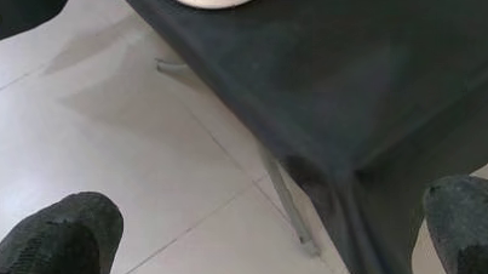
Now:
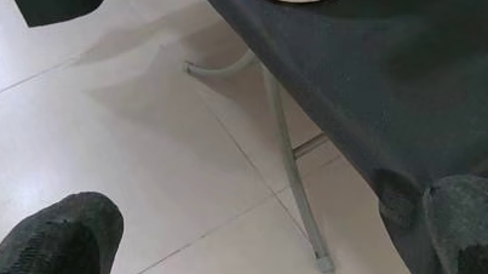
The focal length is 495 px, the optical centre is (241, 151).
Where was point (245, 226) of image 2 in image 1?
[228, 217]
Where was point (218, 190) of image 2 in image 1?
[199, 185]
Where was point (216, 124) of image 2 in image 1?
[191, 118]
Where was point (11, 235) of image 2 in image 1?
on the gripper
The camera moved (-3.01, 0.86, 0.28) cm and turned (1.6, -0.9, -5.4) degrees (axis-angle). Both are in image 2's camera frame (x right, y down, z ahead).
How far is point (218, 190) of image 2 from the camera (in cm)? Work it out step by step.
Match in image 1: (199, 185)
Lens distortion: small
With the camera's turn undone = (199, 185) rotated by (-1.6, 0.9, 5.4) degrees = (203, 195)
Disparity in x = 203 - 218 = -15 px
Pixels from centre = 203 - 241 = -38 px
Depth = (focal length * move right - pixels from centre * move ahead) / disparity = (495 * (-3.01) - (-38) * 0.28) / (-15) = (-1489.95 - (-10.64)) / (-15) = -1479.31 / (-15) = 98.6 cm
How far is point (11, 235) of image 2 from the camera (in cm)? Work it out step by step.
Match in image 1: it moves with the camera, so can't triangulate
Depth ~ 7.8 cm
